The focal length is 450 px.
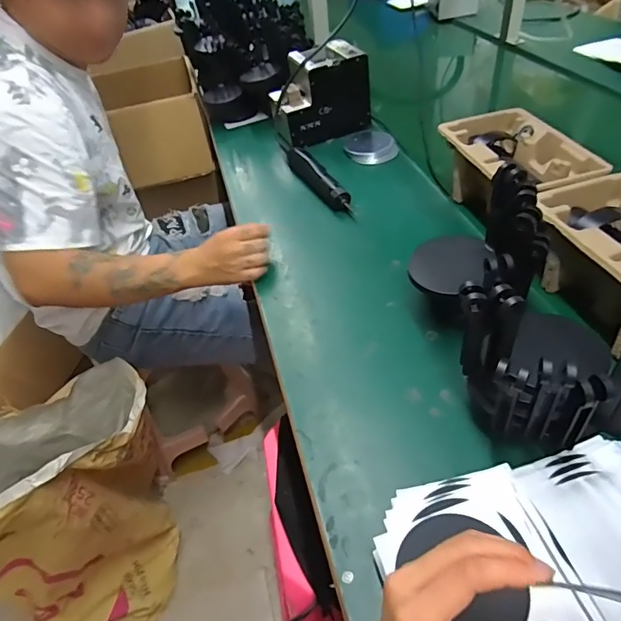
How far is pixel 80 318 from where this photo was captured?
831 mm

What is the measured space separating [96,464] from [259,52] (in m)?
0.93

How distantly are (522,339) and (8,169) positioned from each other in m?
0.68

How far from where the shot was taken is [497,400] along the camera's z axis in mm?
425

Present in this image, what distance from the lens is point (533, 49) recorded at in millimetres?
1196

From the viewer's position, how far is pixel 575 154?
624 mm

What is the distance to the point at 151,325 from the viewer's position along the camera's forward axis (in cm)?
85.5

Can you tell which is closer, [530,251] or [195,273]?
[530,251]

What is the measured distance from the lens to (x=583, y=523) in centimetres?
36.2

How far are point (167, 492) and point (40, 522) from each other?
0.51m

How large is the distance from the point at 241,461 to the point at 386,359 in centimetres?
80.6

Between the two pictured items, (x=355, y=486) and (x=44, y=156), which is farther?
(x=44, y=156)

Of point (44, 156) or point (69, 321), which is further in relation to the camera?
point (69, 321)

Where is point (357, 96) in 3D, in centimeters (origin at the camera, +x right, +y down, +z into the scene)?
(9.4, -42.8, 90.8)

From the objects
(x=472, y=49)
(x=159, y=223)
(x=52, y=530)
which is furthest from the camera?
(x=472, y=49)

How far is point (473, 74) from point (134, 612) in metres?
1.84

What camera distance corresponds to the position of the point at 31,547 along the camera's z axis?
2.574 ft

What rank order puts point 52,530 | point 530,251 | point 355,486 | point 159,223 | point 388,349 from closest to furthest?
point 355,486 → point 530,251 → point 388,349 → point 52,530 → point 159,223

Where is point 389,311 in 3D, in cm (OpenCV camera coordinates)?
(10.4, 0.1, 60.1)

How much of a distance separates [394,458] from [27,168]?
60.3 centimetres

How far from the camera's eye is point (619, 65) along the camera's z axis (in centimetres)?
104.2

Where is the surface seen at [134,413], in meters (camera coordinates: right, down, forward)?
(-0.314, 0.184, 0.808)

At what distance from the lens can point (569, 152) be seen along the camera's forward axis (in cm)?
63.3
